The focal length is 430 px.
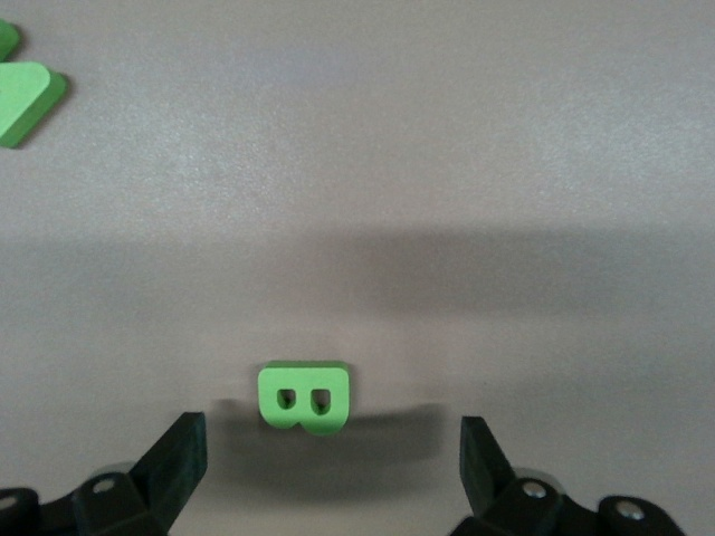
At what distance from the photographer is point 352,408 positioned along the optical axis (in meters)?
0.157

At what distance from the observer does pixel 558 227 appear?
0.148 meters

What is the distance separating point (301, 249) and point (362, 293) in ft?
0.085

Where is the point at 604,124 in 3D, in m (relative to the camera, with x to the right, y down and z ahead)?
(0.082, -0.050, 0.144)

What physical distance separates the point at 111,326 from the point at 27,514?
67 mm

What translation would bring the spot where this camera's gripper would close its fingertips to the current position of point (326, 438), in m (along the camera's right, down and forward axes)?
(-0.002, -0.001, -0.006)

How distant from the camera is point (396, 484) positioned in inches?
6.33

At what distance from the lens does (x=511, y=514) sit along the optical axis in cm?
9.6

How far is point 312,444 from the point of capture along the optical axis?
0.521 feet

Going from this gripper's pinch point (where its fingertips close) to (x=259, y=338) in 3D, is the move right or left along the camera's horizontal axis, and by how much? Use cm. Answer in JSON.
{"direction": "left", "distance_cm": 2.6}

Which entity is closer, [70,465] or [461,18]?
[461,18]

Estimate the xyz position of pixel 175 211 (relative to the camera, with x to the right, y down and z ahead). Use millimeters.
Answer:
(-63, -21, 147)

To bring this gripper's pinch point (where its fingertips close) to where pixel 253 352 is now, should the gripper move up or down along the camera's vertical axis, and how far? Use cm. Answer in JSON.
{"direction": "up", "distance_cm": 3.4}

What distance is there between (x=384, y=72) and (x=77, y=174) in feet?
0.357

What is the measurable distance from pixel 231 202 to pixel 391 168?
0.055m

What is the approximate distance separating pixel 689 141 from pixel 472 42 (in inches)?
3.18

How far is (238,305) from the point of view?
0.497ft

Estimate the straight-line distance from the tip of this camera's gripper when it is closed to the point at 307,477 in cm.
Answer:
1.7

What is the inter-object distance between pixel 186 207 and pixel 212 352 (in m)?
0.052

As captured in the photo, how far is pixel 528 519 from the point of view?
3.70 inches

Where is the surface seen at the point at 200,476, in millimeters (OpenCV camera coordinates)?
(-55, 70, 147)

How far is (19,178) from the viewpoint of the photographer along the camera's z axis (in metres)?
0.146

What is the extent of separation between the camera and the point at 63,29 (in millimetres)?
139
